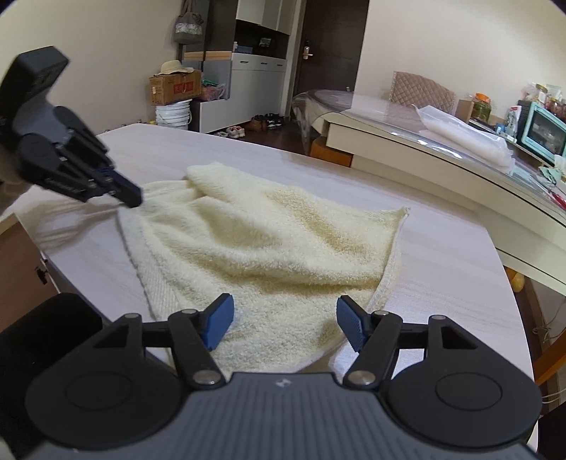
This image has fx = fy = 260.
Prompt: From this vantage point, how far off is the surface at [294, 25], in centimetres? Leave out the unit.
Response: 257.9

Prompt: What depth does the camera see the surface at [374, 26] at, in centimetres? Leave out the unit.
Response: 127.4

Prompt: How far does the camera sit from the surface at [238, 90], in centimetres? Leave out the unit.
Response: 234.5

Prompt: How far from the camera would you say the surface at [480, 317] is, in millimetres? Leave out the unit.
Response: 180

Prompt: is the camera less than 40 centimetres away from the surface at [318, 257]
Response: yes

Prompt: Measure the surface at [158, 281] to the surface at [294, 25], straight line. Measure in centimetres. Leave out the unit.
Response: 372.3

